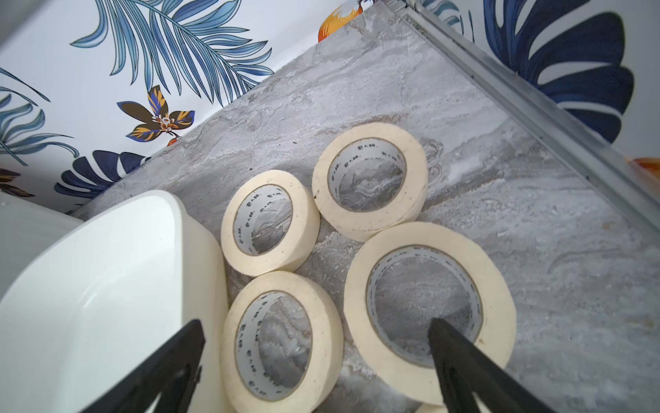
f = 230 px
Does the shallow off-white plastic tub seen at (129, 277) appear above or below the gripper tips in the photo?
The shallow off-white plastic tub seen at (129, 277) appears above the gripper tips in the photo.
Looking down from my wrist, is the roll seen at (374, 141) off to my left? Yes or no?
No
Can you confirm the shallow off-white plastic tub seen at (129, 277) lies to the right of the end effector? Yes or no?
No
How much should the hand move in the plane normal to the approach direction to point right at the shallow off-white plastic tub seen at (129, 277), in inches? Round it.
It's 12in to the left and 7in down in the gripper's frame.
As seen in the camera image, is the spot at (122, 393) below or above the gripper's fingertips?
The spot at (122, 393) appears below the gripper's fingertips in the camera image.
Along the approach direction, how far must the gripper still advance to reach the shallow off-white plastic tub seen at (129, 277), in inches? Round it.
Still 8in.
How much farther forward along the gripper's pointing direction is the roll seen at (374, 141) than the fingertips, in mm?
Close to 193mm.
